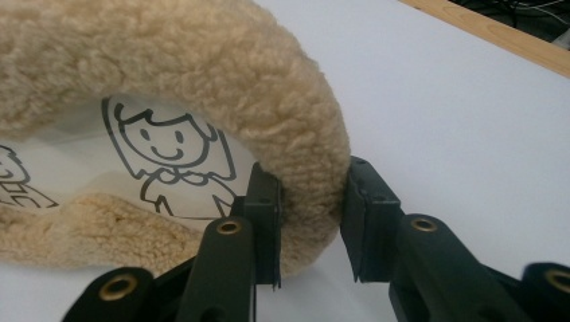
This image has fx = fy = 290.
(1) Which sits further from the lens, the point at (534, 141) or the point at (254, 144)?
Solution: The point at (534, 141)
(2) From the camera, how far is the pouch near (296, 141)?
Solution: Approximately 75mm
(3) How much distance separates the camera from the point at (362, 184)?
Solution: Approximately 80mm
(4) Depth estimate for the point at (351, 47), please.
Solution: Approximately 253mm
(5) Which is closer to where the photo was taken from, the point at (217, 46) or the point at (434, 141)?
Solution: The point at (217, 46)
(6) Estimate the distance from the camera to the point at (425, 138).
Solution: Approximately 198mm
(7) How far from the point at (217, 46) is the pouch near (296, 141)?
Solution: Approximately 29mm
